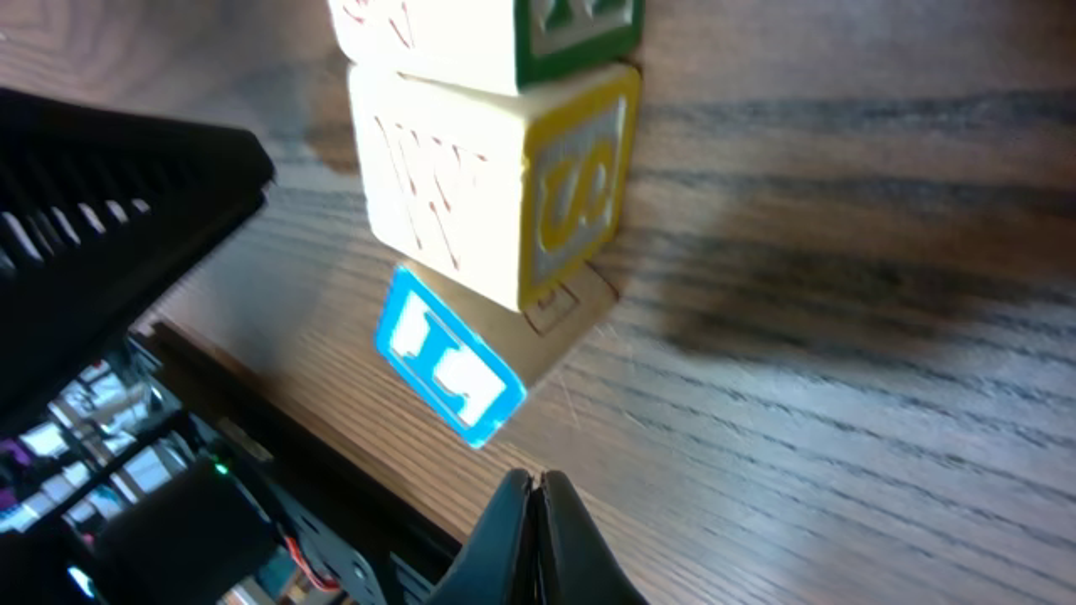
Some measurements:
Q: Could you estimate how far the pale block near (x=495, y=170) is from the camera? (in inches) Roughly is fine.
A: Estimated at 3 in.
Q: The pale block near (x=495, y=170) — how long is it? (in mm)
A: I'd guess 42 mm.
